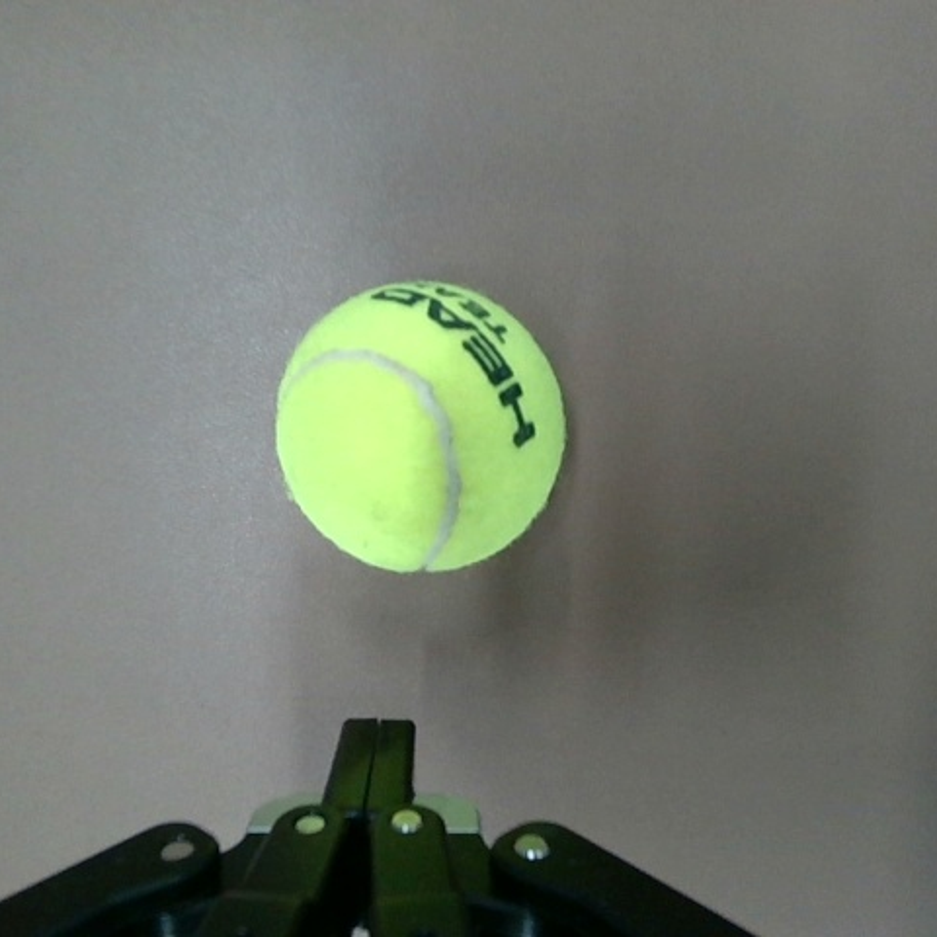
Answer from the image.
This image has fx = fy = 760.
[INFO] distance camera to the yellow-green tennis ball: 154 millimetres
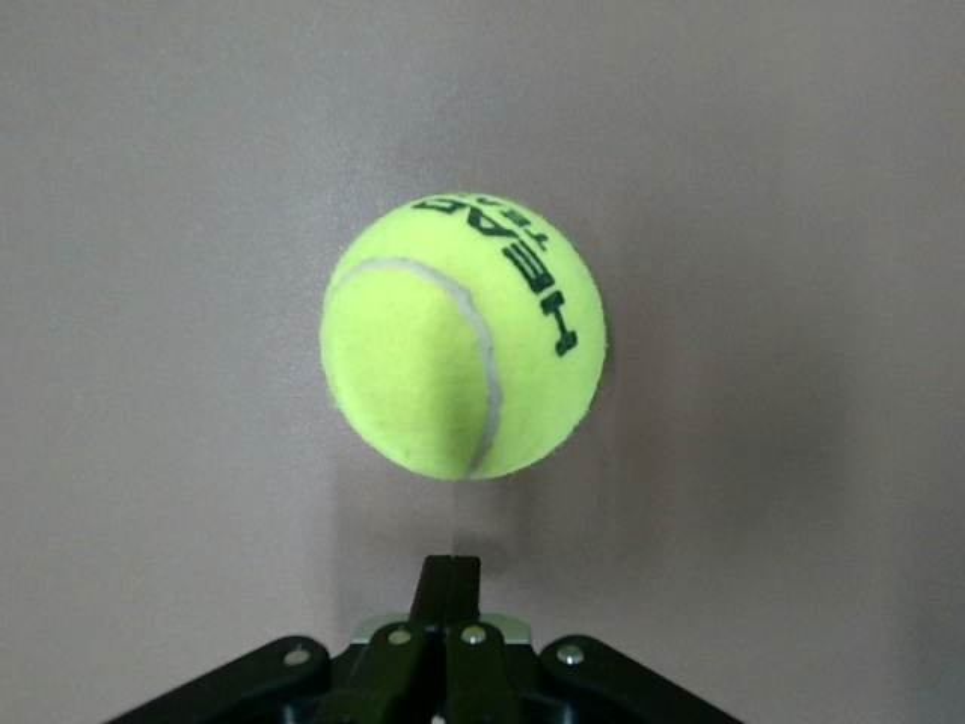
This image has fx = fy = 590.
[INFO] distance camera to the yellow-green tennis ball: 114 millimetres
